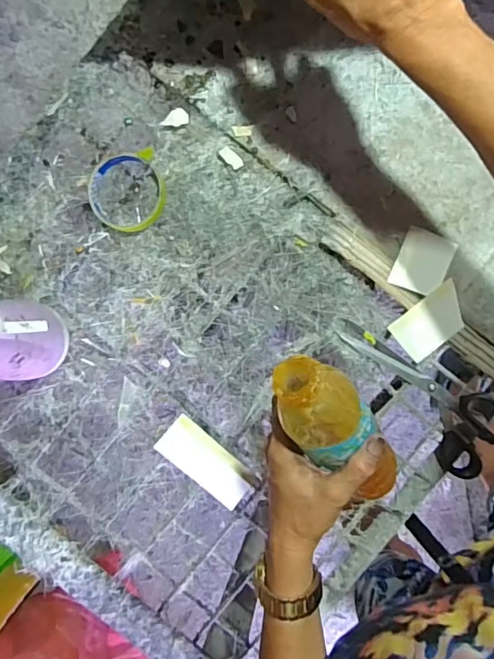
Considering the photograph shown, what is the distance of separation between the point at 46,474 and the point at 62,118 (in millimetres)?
401

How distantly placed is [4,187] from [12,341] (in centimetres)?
20.9

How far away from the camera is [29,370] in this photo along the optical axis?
0.519 meters

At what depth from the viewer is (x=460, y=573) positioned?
2.172ft

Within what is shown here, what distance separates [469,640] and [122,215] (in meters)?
0.501

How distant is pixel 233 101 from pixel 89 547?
1.717 ft

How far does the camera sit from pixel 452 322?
581mm

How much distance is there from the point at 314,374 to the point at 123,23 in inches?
18.28

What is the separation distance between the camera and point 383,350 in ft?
1.938

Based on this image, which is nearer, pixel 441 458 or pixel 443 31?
pixel 443 31

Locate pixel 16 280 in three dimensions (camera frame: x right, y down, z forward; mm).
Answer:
(-258, -55, 586)

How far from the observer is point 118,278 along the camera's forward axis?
1.945 ft

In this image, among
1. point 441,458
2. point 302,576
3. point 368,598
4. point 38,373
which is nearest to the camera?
point 302,576

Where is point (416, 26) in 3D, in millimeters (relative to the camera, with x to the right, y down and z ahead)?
(117, -209, 362)

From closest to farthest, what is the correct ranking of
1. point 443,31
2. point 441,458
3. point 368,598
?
point 443,31 < point 441,458 < point 368,598

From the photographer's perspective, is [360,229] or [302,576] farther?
[360,229]

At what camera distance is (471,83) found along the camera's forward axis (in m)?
0.353

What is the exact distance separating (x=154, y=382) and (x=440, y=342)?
1.054 ft

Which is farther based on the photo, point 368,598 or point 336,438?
point 368,598

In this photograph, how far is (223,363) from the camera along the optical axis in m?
0.600

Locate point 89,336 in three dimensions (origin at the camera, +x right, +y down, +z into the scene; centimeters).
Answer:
(-17.9, 0.8, 59.5)

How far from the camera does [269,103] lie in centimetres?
57.7

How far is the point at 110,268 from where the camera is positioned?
0.593 m
